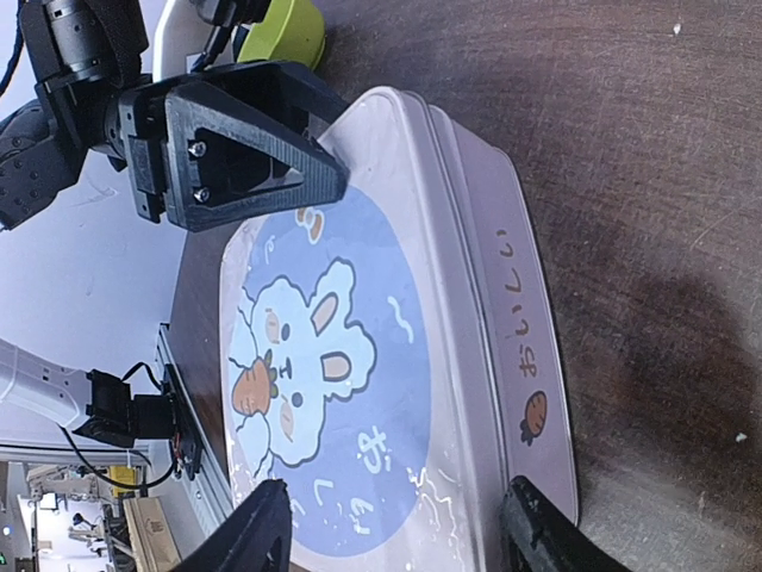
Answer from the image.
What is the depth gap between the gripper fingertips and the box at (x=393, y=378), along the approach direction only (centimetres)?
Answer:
3.8 centimetres
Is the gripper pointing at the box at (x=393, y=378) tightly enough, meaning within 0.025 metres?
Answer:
yes
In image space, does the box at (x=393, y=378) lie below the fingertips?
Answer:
no
